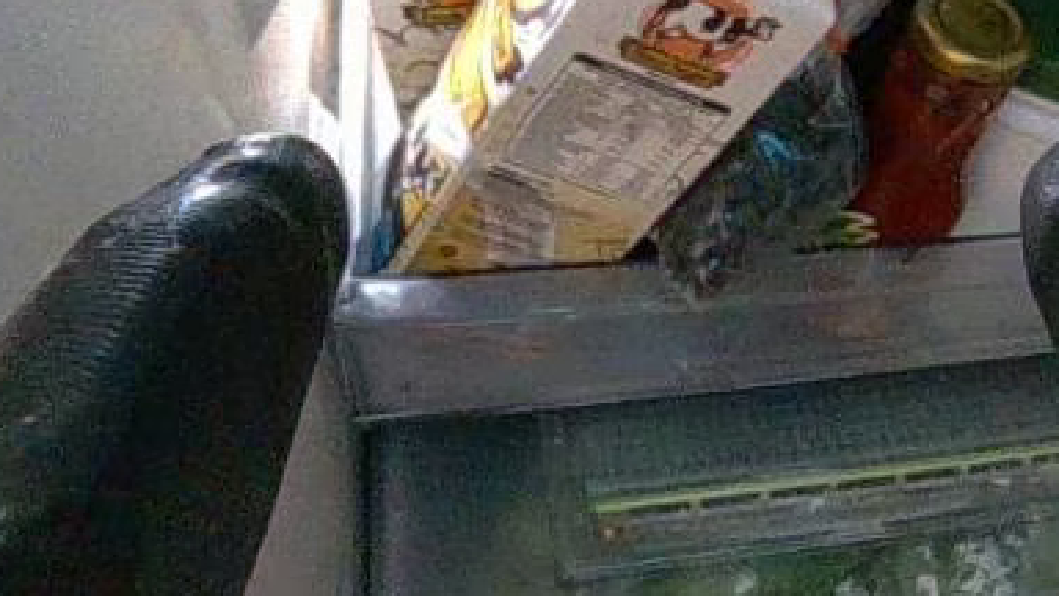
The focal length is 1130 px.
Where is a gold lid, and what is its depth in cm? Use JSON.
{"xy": [972, 28], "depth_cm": 34.9}
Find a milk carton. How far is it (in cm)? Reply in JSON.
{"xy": [608, 56], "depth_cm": 31.1}
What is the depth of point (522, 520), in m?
0.443
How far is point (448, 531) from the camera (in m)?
0.438
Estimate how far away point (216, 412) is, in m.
0.074
